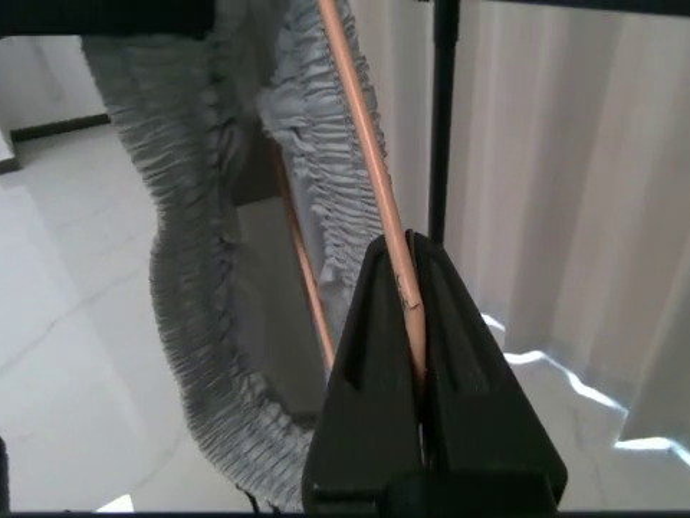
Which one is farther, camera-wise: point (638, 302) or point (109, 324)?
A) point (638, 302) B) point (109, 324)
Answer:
B
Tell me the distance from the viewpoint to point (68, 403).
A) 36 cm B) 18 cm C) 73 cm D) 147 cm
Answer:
D
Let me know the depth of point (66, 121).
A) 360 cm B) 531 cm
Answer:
A
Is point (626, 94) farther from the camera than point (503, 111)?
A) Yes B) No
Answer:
B
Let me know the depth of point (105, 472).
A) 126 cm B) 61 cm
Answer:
A
